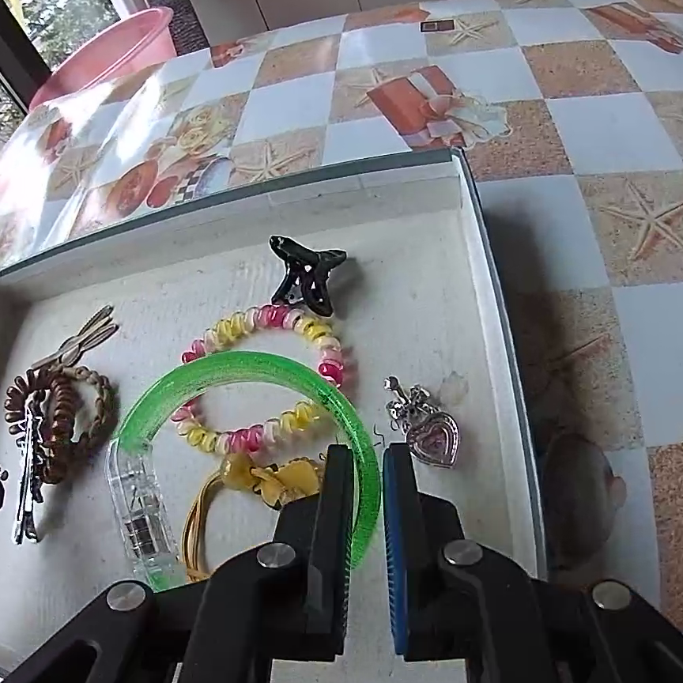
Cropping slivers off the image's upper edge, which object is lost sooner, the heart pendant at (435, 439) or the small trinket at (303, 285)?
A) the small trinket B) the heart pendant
A
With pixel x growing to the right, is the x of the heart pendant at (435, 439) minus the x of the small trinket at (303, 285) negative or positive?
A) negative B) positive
B
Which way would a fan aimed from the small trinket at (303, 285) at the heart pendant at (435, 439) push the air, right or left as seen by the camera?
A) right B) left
A
